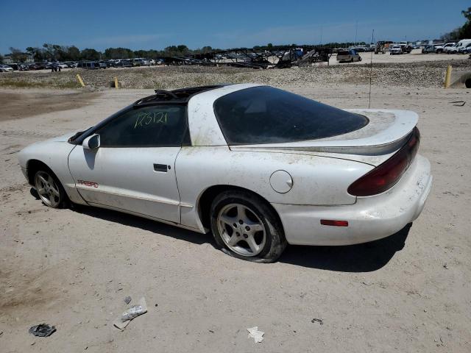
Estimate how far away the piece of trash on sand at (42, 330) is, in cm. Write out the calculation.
Opposite edges: (28, 330), (56, 330)
True size ≈ 19.8 cm
Apparent size = 56 - 28 = 28 px
Focal length ≈ 370 px
Distance from the camera = focal length * true size / apparent size = 370 * 19.8 / 28 = 261.6 cm
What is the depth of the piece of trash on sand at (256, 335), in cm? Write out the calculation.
Opposite edges: (247, 334), (264, 334)
True size ≈ 11.0 cm
Apparent size = 264 - 247 = 17 px
Distance from the camera = focal length * true size / apparent size = 370 * 11.0 / 17 = 239.4 cm
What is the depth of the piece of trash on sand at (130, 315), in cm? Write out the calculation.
Opposite edges: (114, 326), (146, 302)
True size ≈ 29.7 cm
Apparent size = sqrt((146 - 114)^2 + (326 - 302)^2) = 40 px
Distance from the camera = focal length * true size / apparent size = 370 * 29.7 / 40 = 274.7 cm
